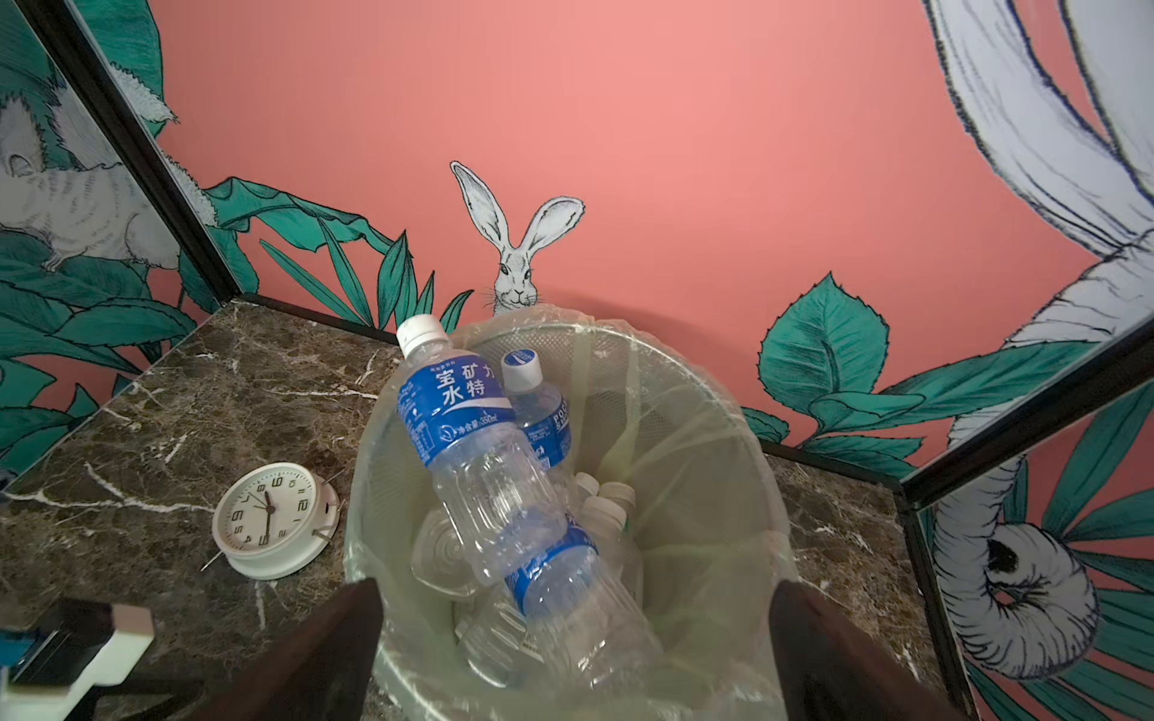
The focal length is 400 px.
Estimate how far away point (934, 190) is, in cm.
38.0
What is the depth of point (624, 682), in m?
0.211
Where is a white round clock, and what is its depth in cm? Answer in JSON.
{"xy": [278, 512], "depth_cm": 45.0}
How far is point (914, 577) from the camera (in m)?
0.525
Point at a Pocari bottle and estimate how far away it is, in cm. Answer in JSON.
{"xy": [499, 497], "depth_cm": 23.7}
